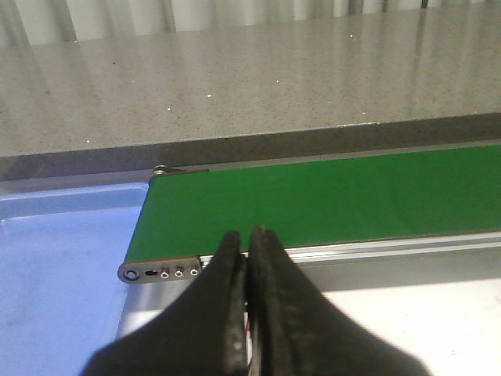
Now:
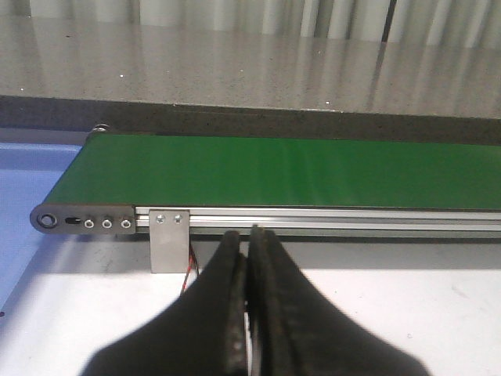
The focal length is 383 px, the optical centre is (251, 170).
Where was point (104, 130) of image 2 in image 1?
[162, 172]
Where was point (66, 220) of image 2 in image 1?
[146, 273]
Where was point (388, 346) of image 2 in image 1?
on the gripper
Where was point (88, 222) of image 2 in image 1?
[164, 274]
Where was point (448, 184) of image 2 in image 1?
[488, 198]
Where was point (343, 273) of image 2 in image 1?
[389, 292]
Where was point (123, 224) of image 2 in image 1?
[191, 272]
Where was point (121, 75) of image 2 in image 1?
[169, 108]
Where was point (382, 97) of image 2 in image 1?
[420, 96]
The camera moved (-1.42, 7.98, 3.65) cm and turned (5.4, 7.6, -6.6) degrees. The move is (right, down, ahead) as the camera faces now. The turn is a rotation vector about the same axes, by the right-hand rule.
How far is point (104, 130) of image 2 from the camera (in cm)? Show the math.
In image 1: (162, 172)
Lens distortion: small
Corrected for the turn = (162, 172) rotated by (-5.4, -7.6, 6.6) degrees = (104, 195)
Disparity in y = 195 - 130 = 65 px
Pixels from centre = 195 - 170 = 25 px
Depth = (focal length * move down - pixels from centre * move ahead) / disparity = (383 * 7.98 - 25 * 3.65) / 65 = (3056.34 - 91.25) / 65 = 2965.09 / 65 = 45.6 cm
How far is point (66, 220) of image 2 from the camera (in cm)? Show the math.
In image 1: (146, 273)
Lens distortion: small
Corrected for the turn = (146, 273) rotated by (-5.4, -7.6, 6.6) degrees = (70, 302)
Disparity in y = 302 - 220 = 82 px
Pixels from centre = 302 - 170 = 132 px
Depth = (focal length * move down - pixels from centre * move ahead) / disparity = (383 * 7.98 - 132 * 3.65) / 82 = (3056.34 - 481.8) / 82 = 2574.54 / 82 = 31.4 cm
